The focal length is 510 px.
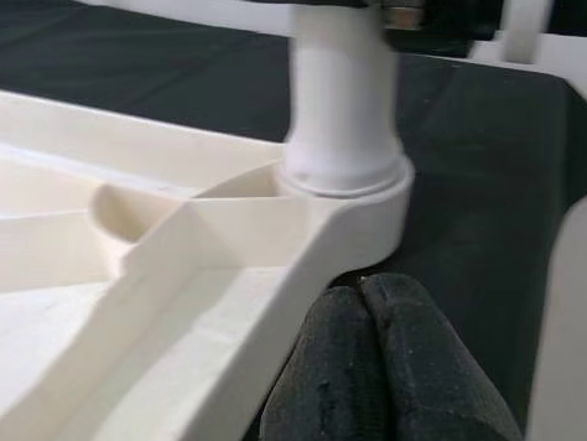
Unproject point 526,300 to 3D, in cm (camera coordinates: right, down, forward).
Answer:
(11.1, 3.8, 23.1)

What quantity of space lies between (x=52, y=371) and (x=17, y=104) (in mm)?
232

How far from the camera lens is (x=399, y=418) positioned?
6.1 centimetres

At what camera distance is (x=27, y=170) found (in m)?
0.290

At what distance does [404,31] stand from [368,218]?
0.299ft

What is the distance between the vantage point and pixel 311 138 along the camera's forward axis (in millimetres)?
233

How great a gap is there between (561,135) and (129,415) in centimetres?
34.7

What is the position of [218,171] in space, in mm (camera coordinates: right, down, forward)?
(-40, -26, 278)

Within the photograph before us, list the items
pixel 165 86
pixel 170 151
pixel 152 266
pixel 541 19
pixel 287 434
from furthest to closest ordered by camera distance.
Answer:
pixel 165 86, pixel 170 151, pixel 152 266, pixel 541 19, pixel 287 434

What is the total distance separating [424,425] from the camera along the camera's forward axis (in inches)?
2.30

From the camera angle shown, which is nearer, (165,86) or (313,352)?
(313,352)

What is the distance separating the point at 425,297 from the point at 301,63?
15.7 centimetres

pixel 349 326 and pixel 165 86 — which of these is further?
pixel 165 86

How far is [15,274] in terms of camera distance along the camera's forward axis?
0.753 ft

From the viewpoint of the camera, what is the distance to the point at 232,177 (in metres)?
0.255

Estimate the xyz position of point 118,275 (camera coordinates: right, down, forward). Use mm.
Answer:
(-69, 22, 205)

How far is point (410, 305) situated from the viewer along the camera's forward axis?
0.258 feet

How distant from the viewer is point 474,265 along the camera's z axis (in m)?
0.250

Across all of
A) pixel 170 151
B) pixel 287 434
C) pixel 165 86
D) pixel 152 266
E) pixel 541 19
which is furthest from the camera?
pixel 165 86

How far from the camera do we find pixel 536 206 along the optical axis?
0.294 m

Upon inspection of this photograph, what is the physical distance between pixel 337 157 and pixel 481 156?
0.517 ft

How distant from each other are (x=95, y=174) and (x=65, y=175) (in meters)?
0.016

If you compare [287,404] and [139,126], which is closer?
[287,404]
